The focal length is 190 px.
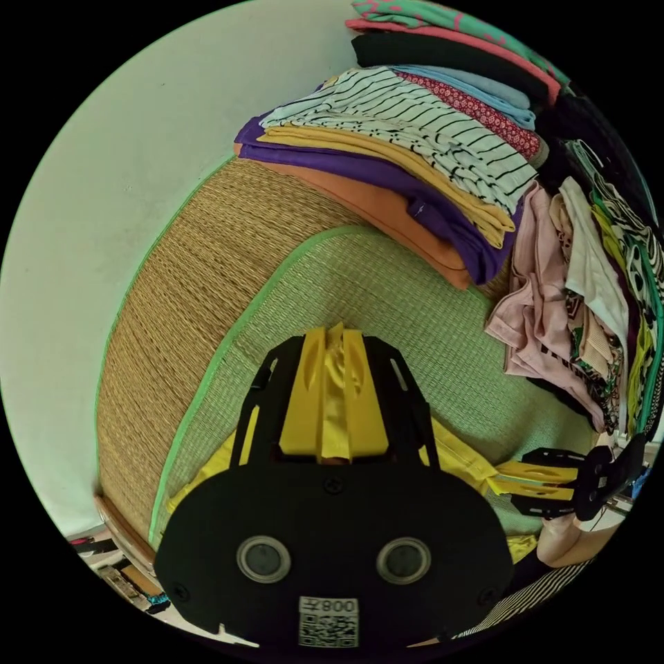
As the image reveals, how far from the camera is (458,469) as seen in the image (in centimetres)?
15.4
